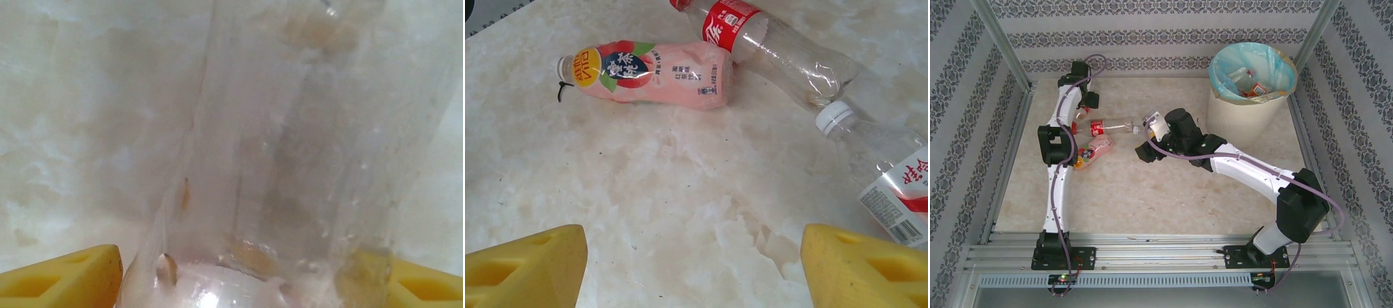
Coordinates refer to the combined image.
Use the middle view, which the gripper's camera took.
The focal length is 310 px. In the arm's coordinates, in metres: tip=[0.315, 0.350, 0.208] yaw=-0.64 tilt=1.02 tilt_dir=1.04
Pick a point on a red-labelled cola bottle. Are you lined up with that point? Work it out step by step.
Red-labelled cola bottle: at (770, 49)
Where the gripper would land, going straight down: (732, 286)
Error right in the picture ~ 0.058 m
Error up in the picture ~ 0.212 m
Picture right, in the arm's axes = (cos(yaw), sin(yaw)) = (cos(-0.64), sin(-0.64)) = (0.802, -0.597)
Picture up, in the arm's axes = (-sin(yaw), cos(yaw)) = (0.597, 0.802)
Move = error right * picture right + error up * picture up = 0.058 * (0.802, -0.597) + 0.212 * (0.597, 0.802) = (0.173, 0.135) m
New position = tip + move = (0.315, 0.350) + (0.173, 0.135) = (0.488, 0.485) m
Length of the move = sqrt(0.173**2 + 0.135**2) = 0.219 m
Lined up (within 0.02 m)? 0.219 >= 0.02, so no
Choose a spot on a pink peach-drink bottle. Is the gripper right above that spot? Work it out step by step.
Pink peach-drink bottle: at (660, 73)
Where the gripper would land, going straight down: (732, 286)
Error right in the picture ~ -0.054 m
Error up in the picture ~ 0.186 m
Picture right, in the arm's axes = (cos(yaw), sin(yaw)) = (cos(-0.64), sin(-0.64)) = (0.802, -0.597)
Picture up, in the arm's axes = (-sin(yaw), cos(yaw)) = (0.597, 0.802)
Move = error right * picture right + error up * picture up = -0.054 * (0.802, -0.597) + 0.186 * (0.597, 0.802) = (0.068, 0.181) m
New position = tip + move = (0.315, 0.350) + (0.068, 0.181) = (0.383, 0.531) m
Length of the move = sqrt(0.068**2 + 0.181**2) = 0.193 m
Lined up (within 0.02 m)? 0.193 >= 0.02, so no
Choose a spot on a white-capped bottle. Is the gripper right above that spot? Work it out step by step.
White-capped bottle: at (896, 167)
Where the gripper would land, going straight down: (732, 286)
Error right in the picture ~ 0.126 m
Error up in the picture ~ 0.070 m
Picture right, in the arm's axes = (cos(yaw), sin(yaw)) = (cos(-0.64), sin(-0.64)) = (0.802, -0.597)
Picture up, in the arm's axes = (-sin(yaw), cos(yaw)) = (0.597, 0.802)
Move = error right * picture right + error up * picture up = 0.126 * (0.802, -0.597) + 0.070 * (0.597, 0.802) = (0.143, -0.019) m
New position = tip + move = (0.315, 0.350) + (0.143, -0.019) = (0.458, 0.331) m
Length of the move = sqrt(0.143**2 + (-0.019)**2) = 0.144 m
Lined up (within 0.02 m)? 0.144 >= 0.02, so no
